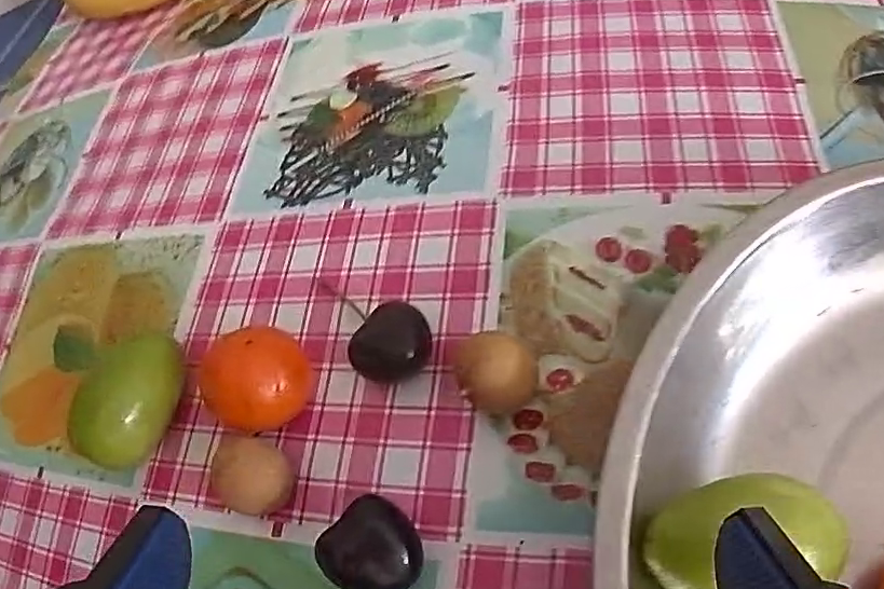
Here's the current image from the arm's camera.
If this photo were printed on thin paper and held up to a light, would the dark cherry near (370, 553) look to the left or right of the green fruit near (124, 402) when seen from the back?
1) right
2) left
2
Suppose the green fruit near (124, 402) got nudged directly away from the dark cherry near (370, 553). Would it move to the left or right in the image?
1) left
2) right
1
